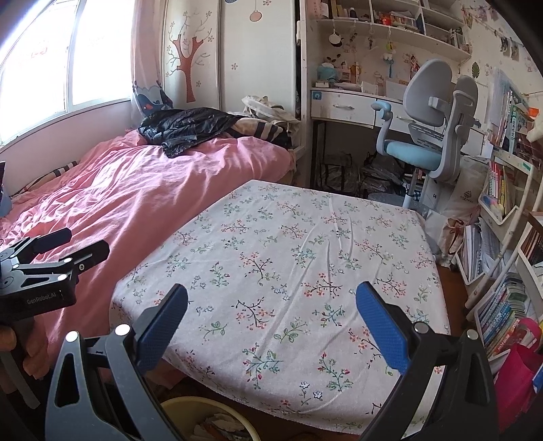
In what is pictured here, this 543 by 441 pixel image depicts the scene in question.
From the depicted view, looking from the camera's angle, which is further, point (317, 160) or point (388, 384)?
point (317, 160)

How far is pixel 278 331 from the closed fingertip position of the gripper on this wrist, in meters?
0.127

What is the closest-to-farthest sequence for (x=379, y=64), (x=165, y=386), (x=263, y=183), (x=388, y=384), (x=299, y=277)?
(x=388, y=384)
(x=299, y=277)
(x=165, y=386)
(x=263, y=183)
(x=379, y=64)

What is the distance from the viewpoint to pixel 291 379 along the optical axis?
6.76 inches

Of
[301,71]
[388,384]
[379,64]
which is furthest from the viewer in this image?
[379,64]

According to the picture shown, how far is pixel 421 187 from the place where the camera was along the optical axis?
1.222 meters

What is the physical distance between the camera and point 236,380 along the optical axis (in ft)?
0.566

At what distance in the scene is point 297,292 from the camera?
27.6 centimetres

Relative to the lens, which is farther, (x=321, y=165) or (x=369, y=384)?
(x=321, y=165)

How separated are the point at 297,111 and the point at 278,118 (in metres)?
0.212

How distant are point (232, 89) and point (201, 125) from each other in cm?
61.3

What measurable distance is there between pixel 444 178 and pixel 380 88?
1.142 metres

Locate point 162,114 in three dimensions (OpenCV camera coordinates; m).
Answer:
(-0.724, -0.754, 1.102)

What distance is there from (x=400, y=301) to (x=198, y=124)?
3.296 ft

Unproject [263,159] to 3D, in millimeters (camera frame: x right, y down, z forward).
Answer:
(-28, -248, 725)

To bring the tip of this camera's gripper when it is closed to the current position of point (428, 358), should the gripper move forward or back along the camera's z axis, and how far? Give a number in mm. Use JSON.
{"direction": "back", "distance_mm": 84}

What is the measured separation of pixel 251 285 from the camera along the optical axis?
287mm

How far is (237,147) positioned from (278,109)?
0.491 metres

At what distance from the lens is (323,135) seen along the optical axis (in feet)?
5.222

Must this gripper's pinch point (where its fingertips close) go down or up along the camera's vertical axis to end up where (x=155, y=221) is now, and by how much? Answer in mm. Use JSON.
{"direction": "up", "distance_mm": 50}

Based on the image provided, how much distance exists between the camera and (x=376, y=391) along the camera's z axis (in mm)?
145

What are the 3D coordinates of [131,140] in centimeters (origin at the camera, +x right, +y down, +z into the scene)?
(-87.6, -55.0, 101.3)

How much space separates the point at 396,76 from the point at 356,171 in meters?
0.906

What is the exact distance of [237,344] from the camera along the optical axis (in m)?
0.208

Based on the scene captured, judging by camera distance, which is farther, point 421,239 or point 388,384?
point 421,239

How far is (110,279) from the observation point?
26.5 cm

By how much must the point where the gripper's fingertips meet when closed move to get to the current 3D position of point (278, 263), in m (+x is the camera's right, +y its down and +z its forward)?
(0.010, 0.019, 0.199)
